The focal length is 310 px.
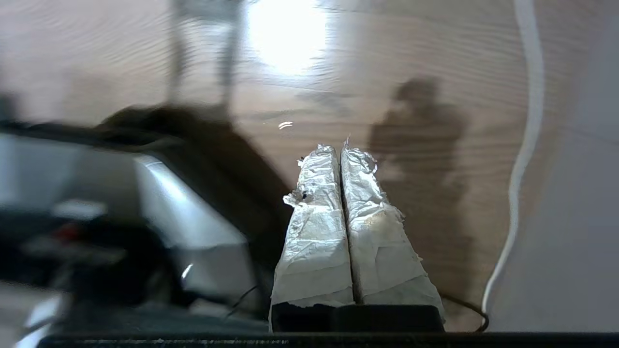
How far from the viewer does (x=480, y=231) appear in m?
0.646

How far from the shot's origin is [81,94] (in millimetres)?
597

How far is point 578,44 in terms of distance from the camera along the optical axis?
1.637 ft

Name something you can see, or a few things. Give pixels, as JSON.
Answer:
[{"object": "white cable", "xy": [525, 145]}]

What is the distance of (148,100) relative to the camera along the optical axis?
1.941 ft

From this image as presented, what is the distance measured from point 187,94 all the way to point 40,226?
0.311 meters

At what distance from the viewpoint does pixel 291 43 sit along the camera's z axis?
0.536 metres

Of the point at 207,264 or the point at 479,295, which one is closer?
the point at 207,264

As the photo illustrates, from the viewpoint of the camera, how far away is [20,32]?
56.5 centimetres

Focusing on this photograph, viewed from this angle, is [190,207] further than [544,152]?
No

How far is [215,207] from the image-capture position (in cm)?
38.0

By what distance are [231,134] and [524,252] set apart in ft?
2.107

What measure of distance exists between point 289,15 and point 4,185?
46.7 cm

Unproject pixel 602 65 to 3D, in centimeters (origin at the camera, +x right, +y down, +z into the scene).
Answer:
(44.9, -17.1, 47.1)

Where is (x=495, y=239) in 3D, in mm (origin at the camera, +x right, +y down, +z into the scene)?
(390, 133, 650)

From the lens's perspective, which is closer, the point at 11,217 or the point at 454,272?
the point at 11,217

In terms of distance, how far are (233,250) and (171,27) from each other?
413mm

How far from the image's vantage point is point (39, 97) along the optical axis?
23.87 inches
